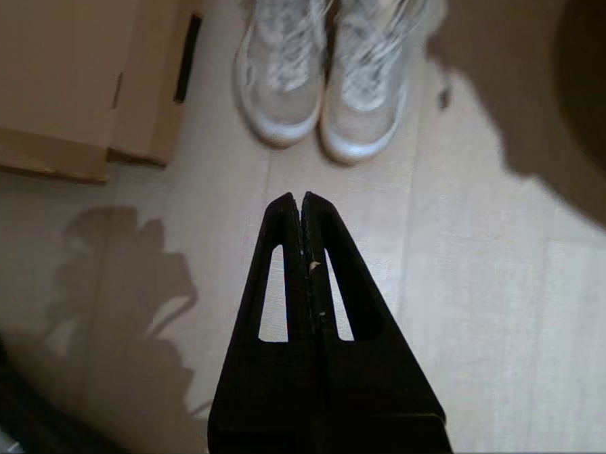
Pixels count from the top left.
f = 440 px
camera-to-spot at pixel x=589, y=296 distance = 678 millimetres
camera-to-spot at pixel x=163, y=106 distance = 491 millimetres
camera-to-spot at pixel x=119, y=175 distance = 572 millimetres
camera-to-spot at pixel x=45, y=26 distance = 441 millimetres
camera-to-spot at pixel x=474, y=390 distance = 648 millimetres
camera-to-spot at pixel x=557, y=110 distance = 676 millimetres
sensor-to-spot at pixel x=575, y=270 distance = 675 millimetres
